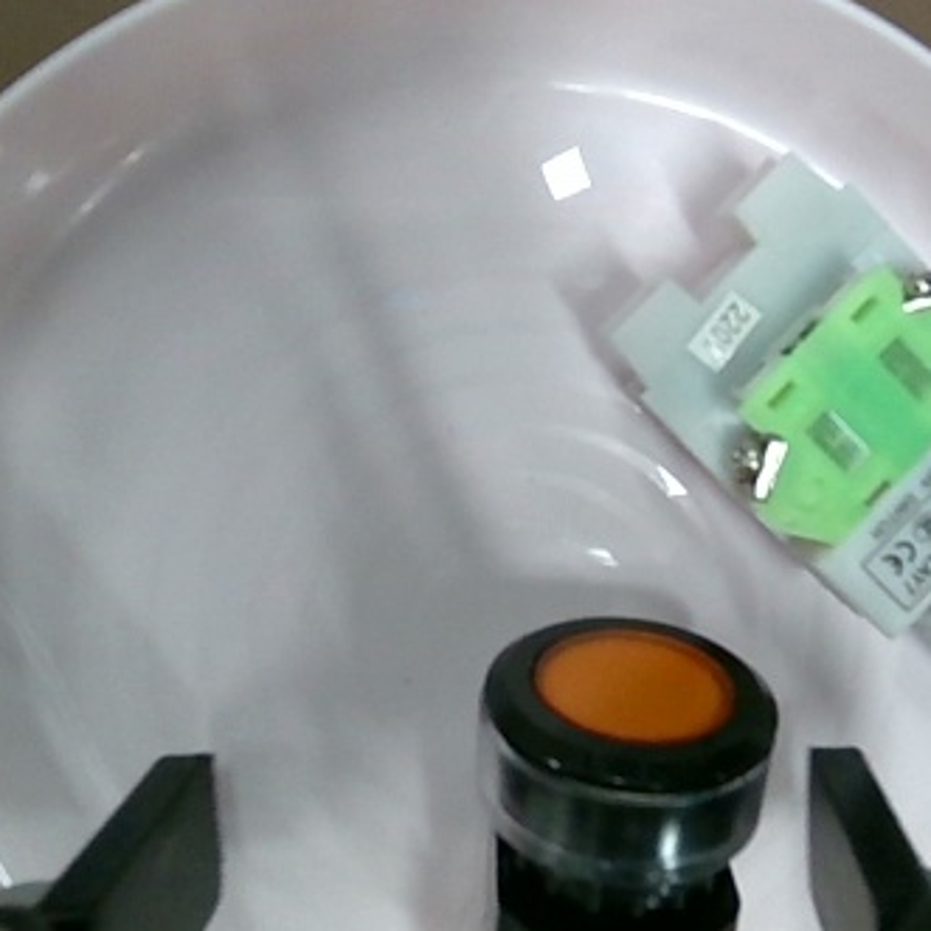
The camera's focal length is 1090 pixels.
### For alignment with the white plate located at [203, 417], how should the TCP move sideways and vertically in the tool frame? No need to be exact. Tell me briefly.
Move the gripper 4cm left and 6cm up.

### How far back from the lens is the white plate located at [203, 417]? No need to be exact. Tell me briefly.
About 14cm.

